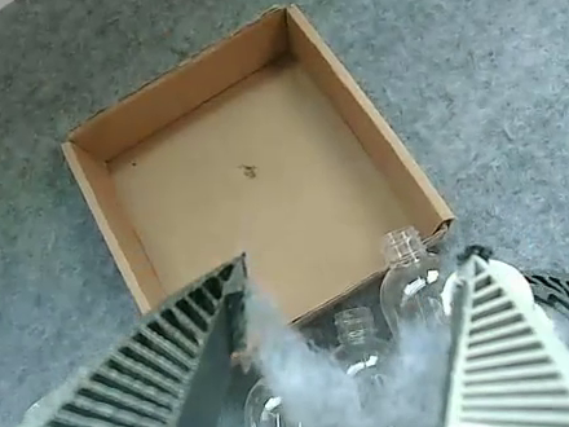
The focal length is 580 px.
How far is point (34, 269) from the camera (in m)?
0.350
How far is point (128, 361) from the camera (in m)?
0.097
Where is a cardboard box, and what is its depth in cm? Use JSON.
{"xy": [277, 202], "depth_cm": 33.5}
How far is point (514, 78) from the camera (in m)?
0.334
